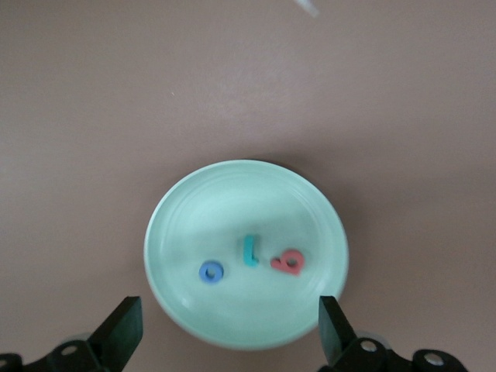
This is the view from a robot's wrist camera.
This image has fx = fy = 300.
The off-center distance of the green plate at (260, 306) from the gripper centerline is 21 millimeters to the right.
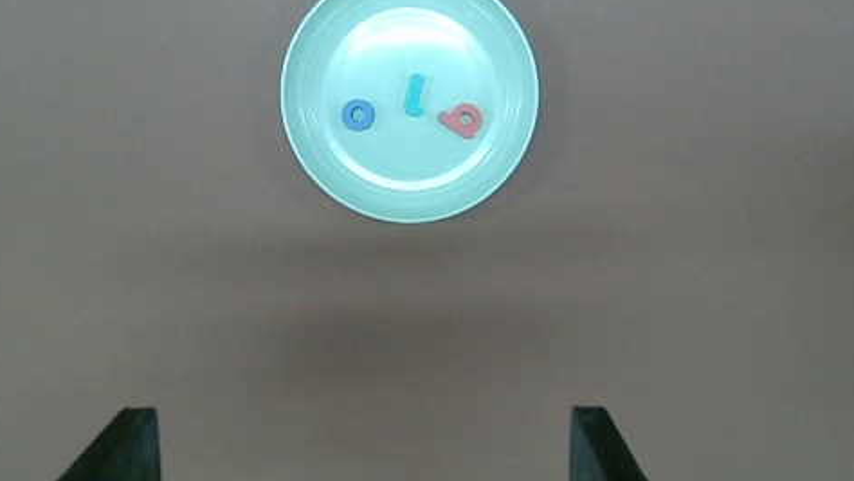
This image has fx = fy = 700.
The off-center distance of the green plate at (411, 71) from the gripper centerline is 10 millimeters to the right.
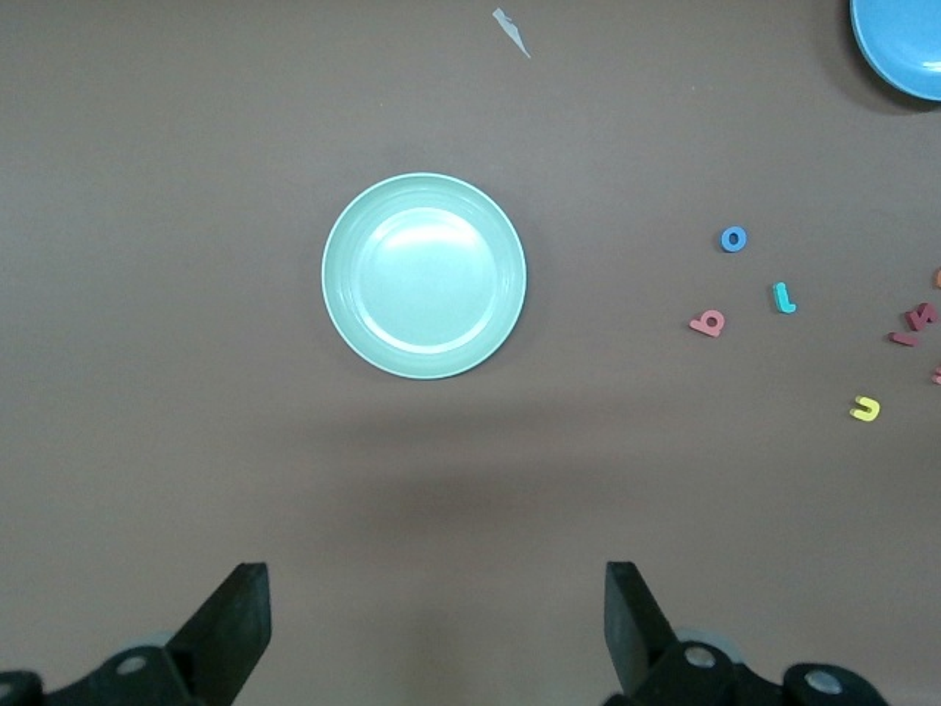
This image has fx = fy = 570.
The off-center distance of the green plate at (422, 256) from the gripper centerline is 43 millimeters to the left.
